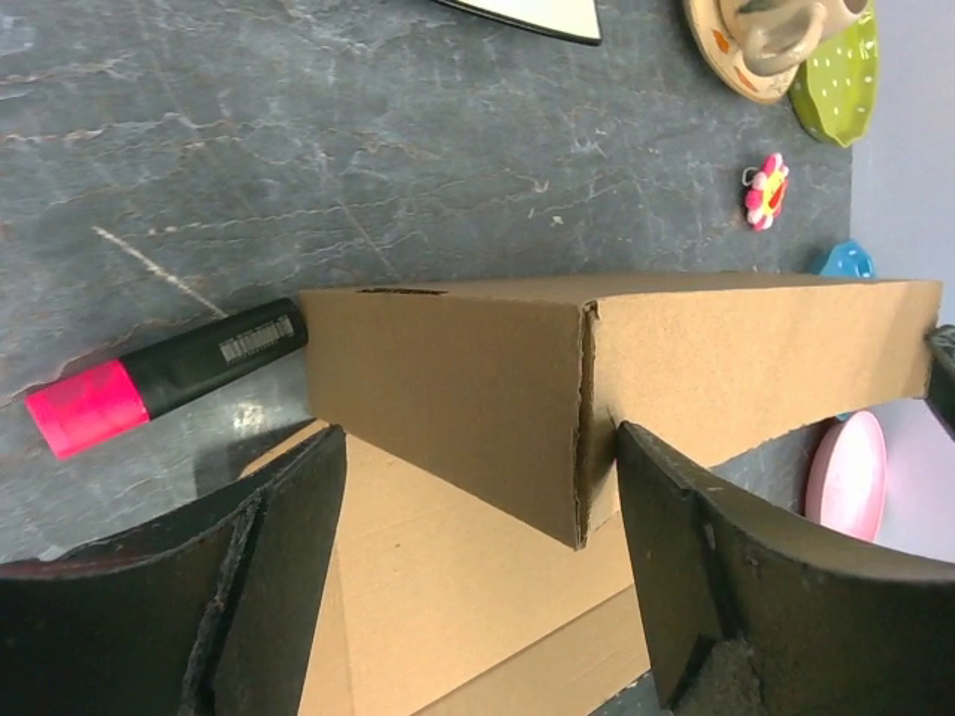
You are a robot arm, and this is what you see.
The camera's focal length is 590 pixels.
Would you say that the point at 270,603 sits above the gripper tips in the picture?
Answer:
no
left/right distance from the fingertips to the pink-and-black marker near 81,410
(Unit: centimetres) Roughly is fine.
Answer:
left: 14
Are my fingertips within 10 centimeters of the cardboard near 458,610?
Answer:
no
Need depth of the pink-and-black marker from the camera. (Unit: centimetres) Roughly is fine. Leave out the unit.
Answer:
21
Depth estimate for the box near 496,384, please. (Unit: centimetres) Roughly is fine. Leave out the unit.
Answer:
16
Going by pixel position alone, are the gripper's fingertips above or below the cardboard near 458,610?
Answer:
above
